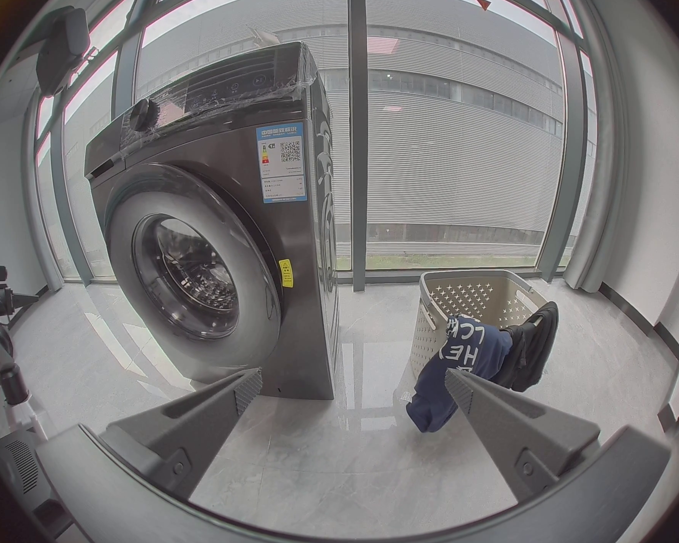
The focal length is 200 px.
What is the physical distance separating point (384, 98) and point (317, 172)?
2.896 ft

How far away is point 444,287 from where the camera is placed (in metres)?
0.601

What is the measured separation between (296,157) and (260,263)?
158 millimetres

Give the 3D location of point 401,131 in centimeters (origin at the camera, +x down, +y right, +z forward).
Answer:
(-71.3, 30.8, 85.7)

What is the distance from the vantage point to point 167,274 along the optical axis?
443 mm

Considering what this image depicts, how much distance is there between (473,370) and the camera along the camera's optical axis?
13.44 inches

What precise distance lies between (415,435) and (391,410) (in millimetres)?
109

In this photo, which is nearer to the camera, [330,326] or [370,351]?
[330,326]

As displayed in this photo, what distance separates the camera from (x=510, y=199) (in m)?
0.979

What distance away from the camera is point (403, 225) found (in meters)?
1.103

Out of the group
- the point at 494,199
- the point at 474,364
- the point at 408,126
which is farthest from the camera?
the point at 494,199

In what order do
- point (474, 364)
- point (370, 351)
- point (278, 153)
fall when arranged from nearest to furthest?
point (278, 153) < point (474, 364) < point (370, 351)

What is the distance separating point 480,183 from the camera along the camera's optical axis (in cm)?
95.3

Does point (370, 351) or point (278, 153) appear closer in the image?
point (278, 153)

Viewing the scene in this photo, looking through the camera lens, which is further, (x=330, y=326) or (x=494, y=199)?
(x=494, y=199)

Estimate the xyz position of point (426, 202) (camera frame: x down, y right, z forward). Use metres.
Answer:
(-0.393, 0.490, 1.032)

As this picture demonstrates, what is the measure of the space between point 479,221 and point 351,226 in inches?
32.63

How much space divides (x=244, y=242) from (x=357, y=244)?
76.4cm

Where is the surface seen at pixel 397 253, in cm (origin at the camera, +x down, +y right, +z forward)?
(-11.1, 35.6, 119.1)

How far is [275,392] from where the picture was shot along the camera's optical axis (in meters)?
0.557

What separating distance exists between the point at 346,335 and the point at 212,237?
2.255 feet

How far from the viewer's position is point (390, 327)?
864 mm

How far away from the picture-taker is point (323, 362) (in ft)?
1.517
